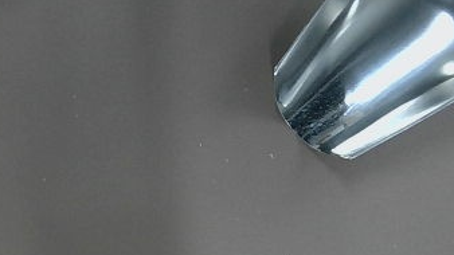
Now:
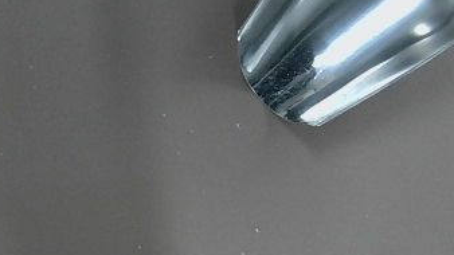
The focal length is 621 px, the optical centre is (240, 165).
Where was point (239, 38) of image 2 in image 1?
[276, 73]
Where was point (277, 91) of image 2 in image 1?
[310, 124]
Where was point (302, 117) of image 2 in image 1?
[334, 150]
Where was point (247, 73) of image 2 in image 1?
[282, 107]
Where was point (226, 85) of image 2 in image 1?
[261, 117]
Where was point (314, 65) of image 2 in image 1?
[346, 101]
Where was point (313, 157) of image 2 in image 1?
[344, 188]
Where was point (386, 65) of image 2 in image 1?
[416, 101]
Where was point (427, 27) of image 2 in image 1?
out of view
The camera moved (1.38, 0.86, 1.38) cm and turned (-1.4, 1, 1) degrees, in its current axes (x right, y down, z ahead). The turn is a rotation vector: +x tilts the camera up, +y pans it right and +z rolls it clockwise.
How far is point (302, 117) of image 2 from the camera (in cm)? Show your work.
Match in image 1: (334, 150)
Lens distortion: small
With the camera's turn undone = (334, 150) rotated by (1.4, -1, -1) degrees = (323, 133)
Disparity in x = 323 − 302 = 21 px
Pixels from centre = 323 − 240 = 83 px
Depth = (focal length × move right − pixels from centre × move ahead) / disparity = (621 × 1.38 − 83 × 1.38) / 21 = (856.98 − 114.54) / 21 = 742.44 / 21 = 35.4 cm
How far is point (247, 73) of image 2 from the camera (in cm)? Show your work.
Match in image 1: (282, 107)
Lens distortion: small
With the camera's turn undone = (282, 107) rotated by (1.4, -1, -1) degrees = (270, 91)
Disparity in x = 270 − 247 = 23 px
Pixels from centre = 270 − 240 = 30 px
Depth = (focal length × move right − pixels from centre × move ahead) / disparity = (621 × 1.38 − 30 × 1.38) / 23 = (856.98 − 41.4) / 23 = 815.58 / 23 = 35.5 cm
